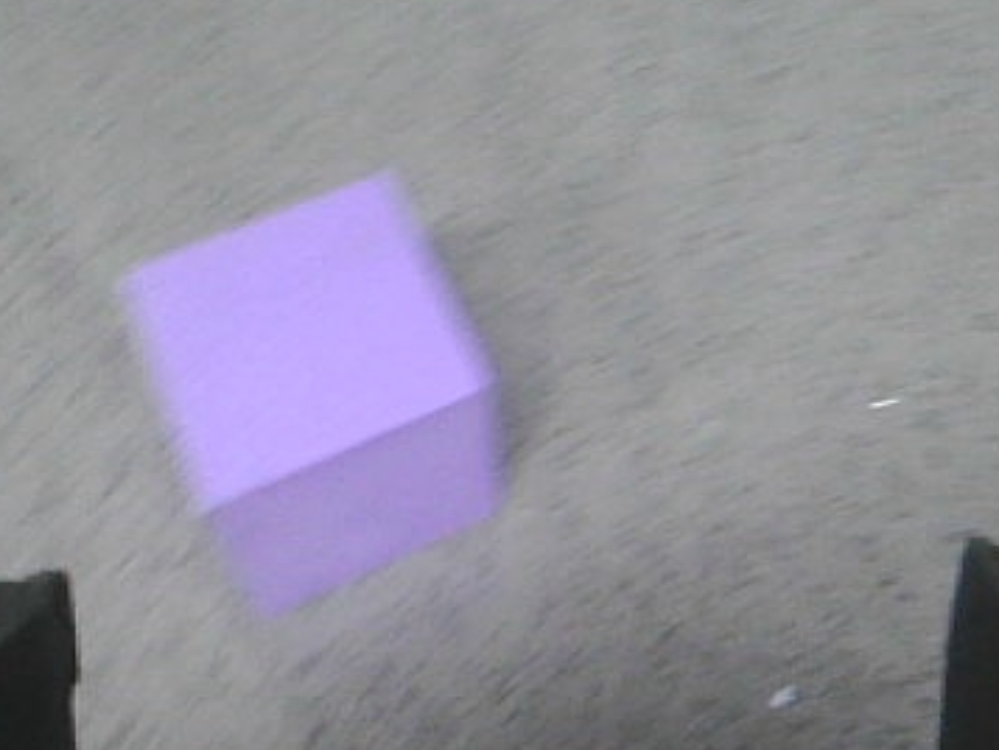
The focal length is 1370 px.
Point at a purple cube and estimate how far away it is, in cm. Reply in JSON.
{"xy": [323, 379], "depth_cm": 28.0}
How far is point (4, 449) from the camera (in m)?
0.34
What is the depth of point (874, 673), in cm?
30.3
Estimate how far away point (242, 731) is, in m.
0.30
